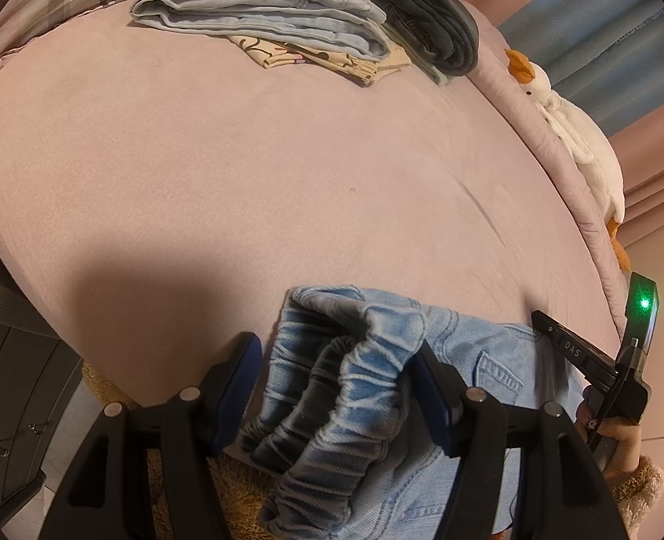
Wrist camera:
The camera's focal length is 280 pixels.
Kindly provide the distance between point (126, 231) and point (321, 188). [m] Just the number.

0.101

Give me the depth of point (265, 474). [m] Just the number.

0.089

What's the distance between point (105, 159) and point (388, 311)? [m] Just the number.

0.144

